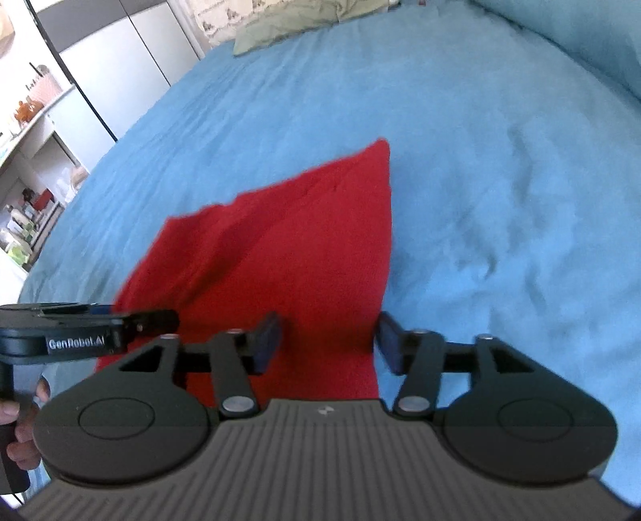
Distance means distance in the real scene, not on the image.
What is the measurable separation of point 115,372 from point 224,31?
1.620 metres

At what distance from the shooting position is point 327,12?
0.770 m

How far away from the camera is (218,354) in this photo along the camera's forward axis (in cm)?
8.3

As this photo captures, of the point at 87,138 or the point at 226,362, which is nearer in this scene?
the point at 226,362

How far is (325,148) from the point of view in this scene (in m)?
0.349

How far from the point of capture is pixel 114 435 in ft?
0.135

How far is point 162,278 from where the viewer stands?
0.716ft

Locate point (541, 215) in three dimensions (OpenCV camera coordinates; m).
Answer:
(0.174, -0.037, 0.194)

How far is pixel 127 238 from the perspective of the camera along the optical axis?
39.8 centimetres

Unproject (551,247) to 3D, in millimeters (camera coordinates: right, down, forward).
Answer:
(167, -10, 175)

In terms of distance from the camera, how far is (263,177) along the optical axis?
353 mm

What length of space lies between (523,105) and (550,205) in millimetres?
186

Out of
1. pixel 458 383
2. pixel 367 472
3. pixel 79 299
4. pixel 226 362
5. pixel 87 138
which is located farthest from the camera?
pixel 87 138

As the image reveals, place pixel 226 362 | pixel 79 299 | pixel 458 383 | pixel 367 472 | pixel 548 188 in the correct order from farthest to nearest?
pixel 79 299 → pixel 548 188 → pixel 458 383 → pixel 226 362 → pixel 367 472

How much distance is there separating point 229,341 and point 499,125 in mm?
347

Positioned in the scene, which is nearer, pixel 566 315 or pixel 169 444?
pixel 169 444

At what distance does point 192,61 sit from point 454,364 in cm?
195.1

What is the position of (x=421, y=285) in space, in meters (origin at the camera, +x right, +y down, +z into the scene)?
(0.067, 0.017, 0.201)

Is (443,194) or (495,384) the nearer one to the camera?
(495,384)

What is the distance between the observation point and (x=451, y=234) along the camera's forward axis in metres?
0.221

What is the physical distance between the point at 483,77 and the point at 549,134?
7.24 inches

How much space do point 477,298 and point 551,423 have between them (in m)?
0.146

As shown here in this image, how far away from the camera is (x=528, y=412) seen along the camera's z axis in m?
0.049
